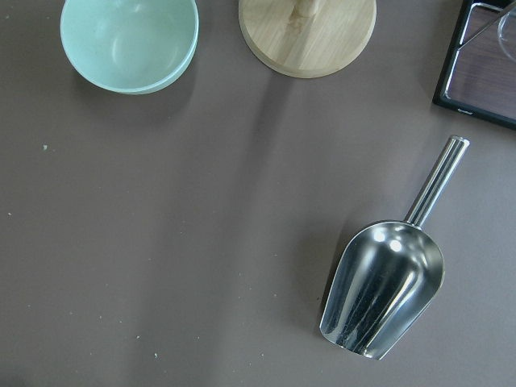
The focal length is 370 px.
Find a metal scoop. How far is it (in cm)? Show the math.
Location: (389, 273)
Edge pixels: (372, 224), (444, 269)
Apparent size = √((444 − 372)² + (269 − 224)²) = 85 px
Physical size ≈ 7.9 cm
Depth = focal length × physical size ÷ apparent size = 370 × 7.9 ÷ 85 = 34.4 cm
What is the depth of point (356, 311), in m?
0.377
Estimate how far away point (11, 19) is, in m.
0.421
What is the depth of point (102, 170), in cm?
40.9
